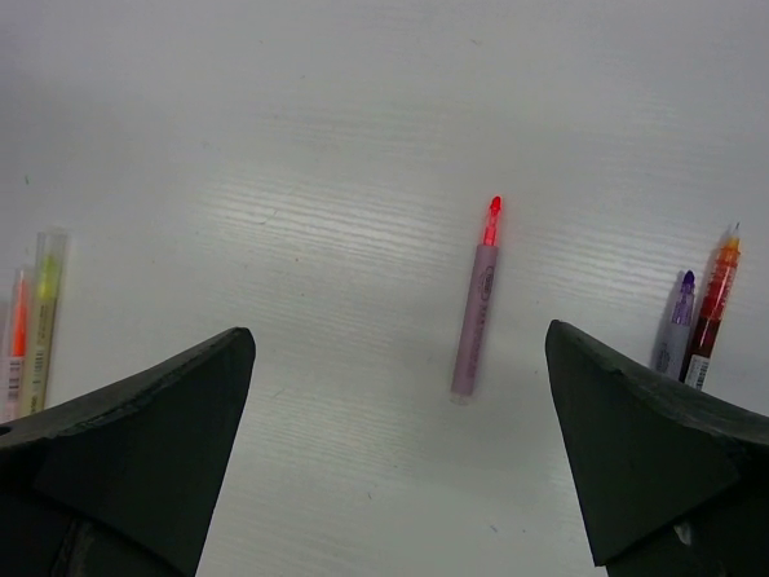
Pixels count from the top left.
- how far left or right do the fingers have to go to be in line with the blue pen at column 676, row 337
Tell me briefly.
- Roughly 0.129 m to the right.
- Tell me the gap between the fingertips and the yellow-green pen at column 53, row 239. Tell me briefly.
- 0.264 m in a straight line.
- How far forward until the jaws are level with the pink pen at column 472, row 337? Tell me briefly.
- I'd say 0.058 m.
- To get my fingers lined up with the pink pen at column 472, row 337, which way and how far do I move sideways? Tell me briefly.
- Should be 0.034 m to the right.
